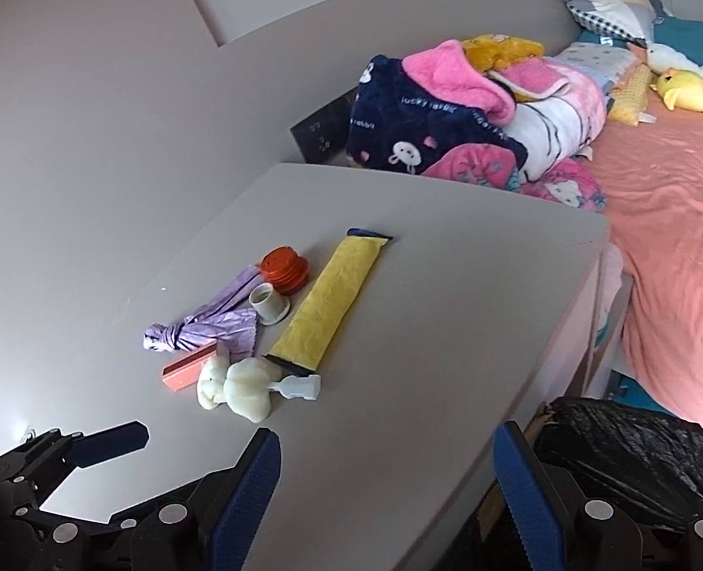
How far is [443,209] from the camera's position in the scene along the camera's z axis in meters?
0.370

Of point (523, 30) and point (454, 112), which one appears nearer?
point (454, 112)

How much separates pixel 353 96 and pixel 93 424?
2.117 ft

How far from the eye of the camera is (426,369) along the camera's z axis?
25.6cm

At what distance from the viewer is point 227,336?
13.75 inches

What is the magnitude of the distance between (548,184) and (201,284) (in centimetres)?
56.4

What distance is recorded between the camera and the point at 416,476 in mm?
207

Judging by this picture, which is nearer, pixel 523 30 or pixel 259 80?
pixel 259 80

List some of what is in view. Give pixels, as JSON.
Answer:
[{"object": "wall", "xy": [30, 111]}]

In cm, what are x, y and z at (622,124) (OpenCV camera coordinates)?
(73.6, -48.3, 85.9)

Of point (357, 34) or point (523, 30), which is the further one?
point (523, 30)

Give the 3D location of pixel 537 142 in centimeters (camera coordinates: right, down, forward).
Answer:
(31.1, -25.4, 59.8)

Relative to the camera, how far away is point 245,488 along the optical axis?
86 mm

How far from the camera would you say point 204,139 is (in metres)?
0.523

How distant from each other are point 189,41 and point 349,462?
1.821 ft

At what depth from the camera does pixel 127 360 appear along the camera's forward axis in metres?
0.410

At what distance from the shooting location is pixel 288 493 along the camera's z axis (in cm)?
22.8

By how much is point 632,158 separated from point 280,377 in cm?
93.0
